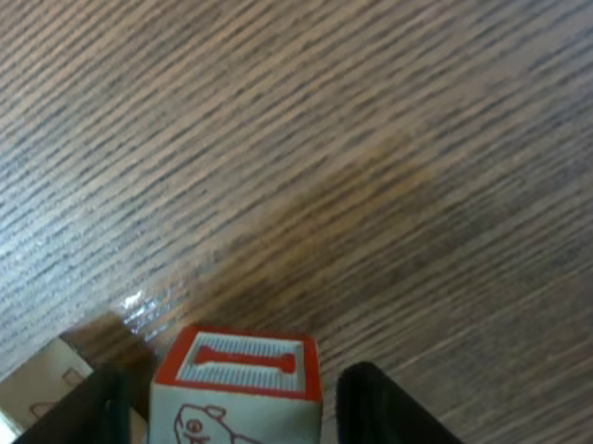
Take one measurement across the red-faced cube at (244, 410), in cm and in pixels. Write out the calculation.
Actual size ≈ 2.9 cm
Endpoints: (151, 410), (320, 410)
Size in the image = 320 - 151 = 169 px
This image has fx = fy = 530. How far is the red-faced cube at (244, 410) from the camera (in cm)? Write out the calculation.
Depth = focal length × actual size / size in the image = 530 × 2.9 / 169 = 9.1 cm
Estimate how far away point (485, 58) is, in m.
0.11
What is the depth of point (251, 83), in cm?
11.2
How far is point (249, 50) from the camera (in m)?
0.11
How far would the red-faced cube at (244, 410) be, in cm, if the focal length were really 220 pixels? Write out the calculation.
Depth = focal length × actual size / size in the image = 220 × 2.9 / 169 = 3.8 cm
